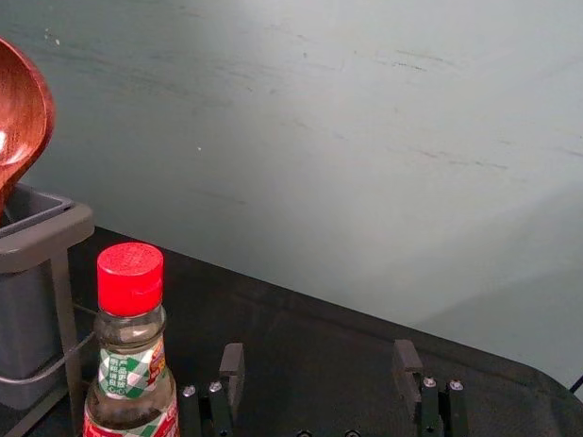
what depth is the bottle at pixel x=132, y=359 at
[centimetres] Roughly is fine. 18 centimetres
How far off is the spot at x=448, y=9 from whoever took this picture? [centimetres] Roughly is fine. 55 centimetres
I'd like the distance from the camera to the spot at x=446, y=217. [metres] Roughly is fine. 0.67 metres
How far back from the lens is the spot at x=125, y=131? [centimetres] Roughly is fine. 77 centimetres
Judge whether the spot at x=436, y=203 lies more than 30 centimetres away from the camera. yes
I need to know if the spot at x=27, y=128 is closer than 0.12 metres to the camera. no
